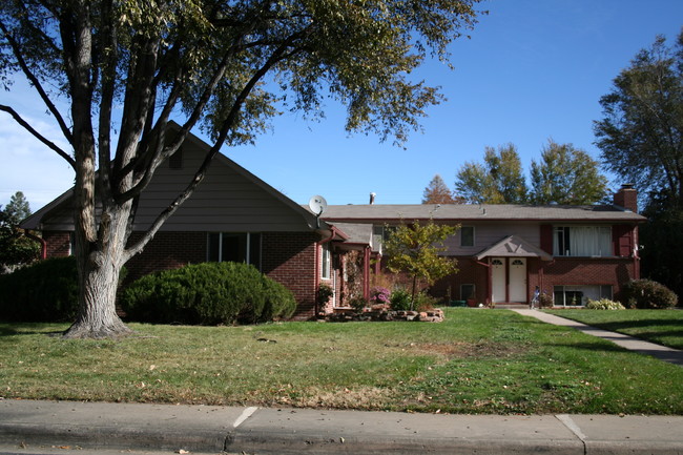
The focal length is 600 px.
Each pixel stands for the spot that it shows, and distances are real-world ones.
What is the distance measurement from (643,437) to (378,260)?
19.6 metres

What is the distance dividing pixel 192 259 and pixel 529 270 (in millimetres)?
17705

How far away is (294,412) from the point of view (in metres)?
6.71

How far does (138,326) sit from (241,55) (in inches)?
266

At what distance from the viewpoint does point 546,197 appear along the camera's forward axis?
1877 inches

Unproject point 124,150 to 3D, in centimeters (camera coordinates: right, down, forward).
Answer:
(-440, -156, 1227)

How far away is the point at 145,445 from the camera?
5.93 meters

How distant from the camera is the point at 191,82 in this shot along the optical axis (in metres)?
14.6

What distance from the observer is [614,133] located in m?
41.0

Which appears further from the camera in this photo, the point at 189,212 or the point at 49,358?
the point at 189,212

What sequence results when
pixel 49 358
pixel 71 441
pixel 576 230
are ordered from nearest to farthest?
pixel 71 441 → pixel 49 358 → pixel 576 230

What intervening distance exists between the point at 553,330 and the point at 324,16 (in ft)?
29.5

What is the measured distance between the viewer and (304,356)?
996 centimetres

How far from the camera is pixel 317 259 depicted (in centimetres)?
1759

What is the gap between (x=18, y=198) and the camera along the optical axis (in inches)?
2539

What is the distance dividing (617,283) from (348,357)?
76.8ft

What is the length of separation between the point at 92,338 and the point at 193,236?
22.9 feet

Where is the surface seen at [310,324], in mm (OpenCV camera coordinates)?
(-799, 2492, 15594)

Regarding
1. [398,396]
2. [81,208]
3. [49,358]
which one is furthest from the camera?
[81,208]

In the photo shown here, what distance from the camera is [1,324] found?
13992 millimetres

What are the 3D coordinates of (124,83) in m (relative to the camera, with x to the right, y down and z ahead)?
(-4.98, -3.30, 13.88)

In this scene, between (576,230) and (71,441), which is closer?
(71,441)

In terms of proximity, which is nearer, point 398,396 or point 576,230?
point 398,396
